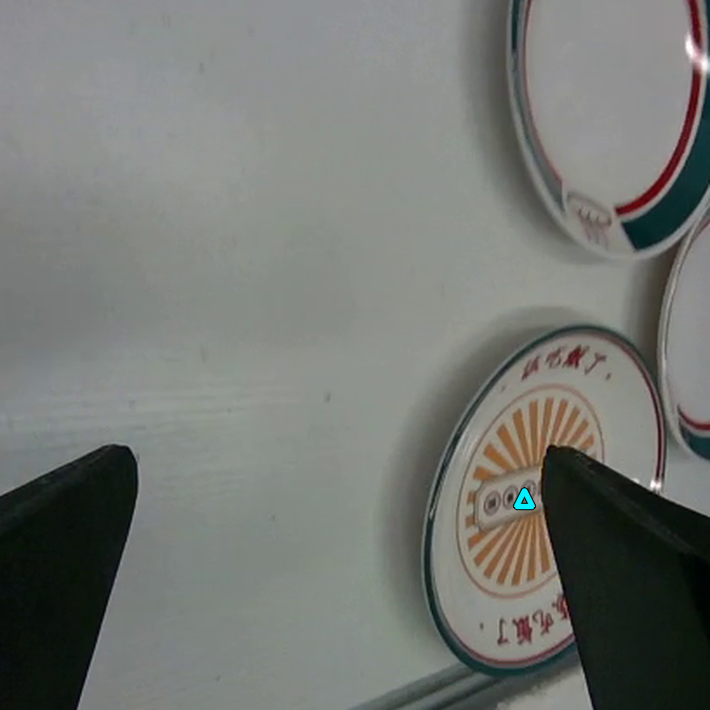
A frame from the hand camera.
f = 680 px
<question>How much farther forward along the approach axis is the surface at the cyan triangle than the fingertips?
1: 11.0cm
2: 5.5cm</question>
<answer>1</answer>
